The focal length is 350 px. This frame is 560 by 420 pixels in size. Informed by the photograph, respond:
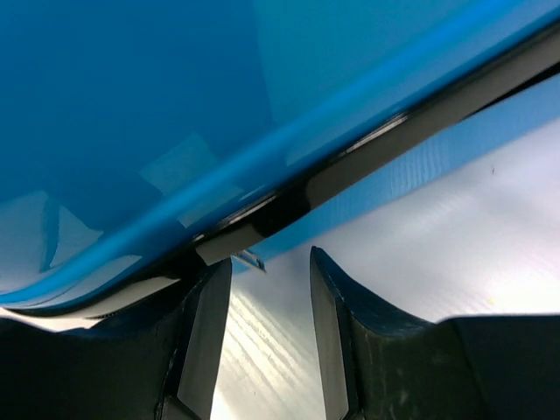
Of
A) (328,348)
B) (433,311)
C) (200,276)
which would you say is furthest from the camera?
(433,311)

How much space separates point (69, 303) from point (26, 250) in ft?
0.065

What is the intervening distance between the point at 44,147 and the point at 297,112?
0.166ft

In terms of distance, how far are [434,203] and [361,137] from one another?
14.9cm

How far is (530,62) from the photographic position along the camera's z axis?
0.255 feet

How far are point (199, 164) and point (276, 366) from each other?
0.167 m

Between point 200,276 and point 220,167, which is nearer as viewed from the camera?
point 220,167

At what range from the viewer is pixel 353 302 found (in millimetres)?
89

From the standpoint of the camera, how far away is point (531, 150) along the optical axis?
0.199 metres

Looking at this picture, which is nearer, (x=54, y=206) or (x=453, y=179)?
(x=54, y=206)

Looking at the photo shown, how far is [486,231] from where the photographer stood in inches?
7.58

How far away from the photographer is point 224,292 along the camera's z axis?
0.426 feet

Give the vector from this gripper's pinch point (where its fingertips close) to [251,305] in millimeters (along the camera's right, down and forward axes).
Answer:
(-14, 41, 75)

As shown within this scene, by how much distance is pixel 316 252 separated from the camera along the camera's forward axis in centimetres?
14.3

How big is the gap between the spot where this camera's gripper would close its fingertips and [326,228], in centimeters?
7.9

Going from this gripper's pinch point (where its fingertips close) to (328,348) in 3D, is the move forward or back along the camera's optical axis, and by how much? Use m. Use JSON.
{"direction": "back", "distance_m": 0.063}

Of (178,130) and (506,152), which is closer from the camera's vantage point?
(178,130)

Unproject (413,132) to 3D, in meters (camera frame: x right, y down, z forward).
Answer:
(0.031, -0.019, 0.081)

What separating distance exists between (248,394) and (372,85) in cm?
19.4

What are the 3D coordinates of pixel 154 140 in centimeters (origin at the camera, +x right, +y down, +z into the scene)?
(-2.5, -1.4, 6.7)

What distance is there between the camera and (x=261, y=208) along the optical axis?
0.275ft

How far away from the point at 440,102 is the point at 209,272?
0.084 m

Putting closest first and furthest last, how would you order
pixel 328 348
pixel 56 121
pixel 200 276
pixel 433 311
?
pixel 56 121
pixel 328 348
pixel 200 276
pixel 433 311

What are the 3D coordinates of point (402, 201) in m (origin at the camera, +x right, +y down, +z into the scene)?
(0.075, -0.007, 0.215)

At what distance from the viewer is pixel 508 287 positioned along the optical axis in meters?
0.180

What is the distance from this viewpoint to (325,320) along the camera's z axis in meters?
0.095

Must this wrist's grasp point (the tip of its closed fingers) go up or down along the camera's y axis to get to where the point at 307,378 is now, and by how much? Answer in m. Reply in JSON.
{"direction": "down", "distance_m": 0.076}
